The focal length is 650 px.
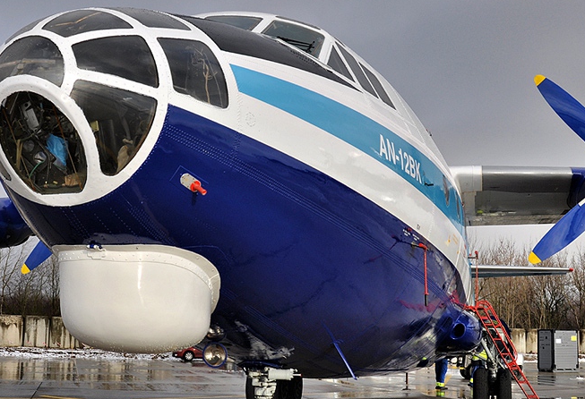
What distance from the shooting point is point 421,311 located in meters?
6.89

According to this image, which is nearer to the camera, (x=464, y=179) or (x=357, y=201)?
(x=357, y=201)

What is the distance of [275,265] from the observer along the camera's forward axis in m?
4.80

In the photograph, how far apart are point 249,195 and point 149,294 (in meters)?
0.94

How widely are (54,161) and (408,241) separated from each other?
3377 millimetres

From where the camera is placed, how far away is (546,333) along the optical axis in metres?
31.7

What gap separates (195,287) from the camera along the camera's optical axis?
178 inches

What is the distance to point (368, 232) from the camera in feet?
17.6

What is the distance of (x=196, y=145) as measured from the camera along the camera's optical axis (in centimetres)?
408

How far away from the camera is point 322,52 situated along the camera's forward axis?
5.90 m

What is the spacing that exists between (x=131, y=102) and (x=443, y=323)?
17.9ft

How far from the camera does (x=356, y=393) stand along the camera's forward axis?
17.4 metres

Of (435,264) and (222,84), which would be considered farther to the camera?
(435,264)

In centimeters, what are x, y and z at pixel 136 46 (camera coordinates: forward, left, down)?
(394, 93, -92)

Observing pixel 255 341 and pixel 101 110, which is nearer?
pixel 101 110

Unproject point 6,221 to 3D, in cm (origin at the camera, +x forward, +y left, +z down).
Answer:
(1232, 541, 42)

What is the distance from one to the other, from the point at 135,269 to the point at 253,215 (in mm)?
878

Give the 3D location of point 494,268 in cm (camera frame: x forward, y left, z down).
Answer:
(1654, -516, 178)

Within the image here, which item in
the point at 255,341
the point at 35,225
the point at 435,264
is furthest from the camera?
the point at 435,264

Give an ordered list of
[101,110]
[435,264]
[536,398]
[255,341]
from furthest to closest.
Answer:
[536,398] → [435,264] → [255,341] → [101,110]

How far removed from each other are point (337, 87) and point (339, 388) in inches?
598

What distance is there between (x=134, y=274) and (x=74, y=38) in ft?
5.03

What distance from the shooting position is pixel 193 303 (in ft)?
14.6
